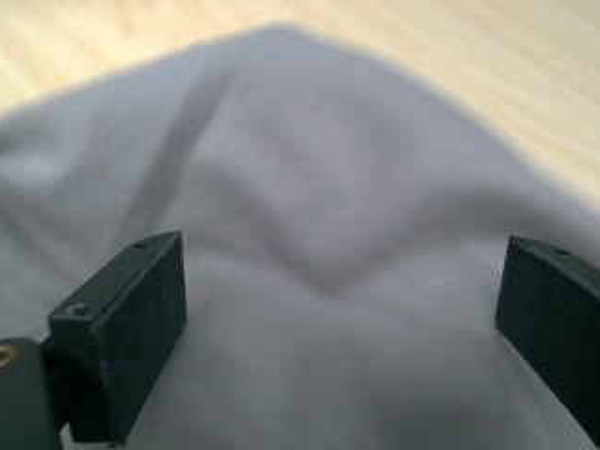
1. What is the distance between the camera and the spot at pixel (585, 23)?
27.0 centimeters.
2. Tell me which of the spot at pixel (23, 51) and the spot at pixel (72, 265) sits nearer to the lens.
The spot at pixel (72, 265).
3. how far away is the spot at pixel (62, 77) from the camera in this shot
15.8 centimeters.
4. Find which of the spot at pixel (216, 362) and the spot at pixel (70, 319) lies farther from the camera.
The spot at pixel (216, 362).
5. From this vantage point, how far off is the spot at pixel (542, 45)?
24.2 centimeters.
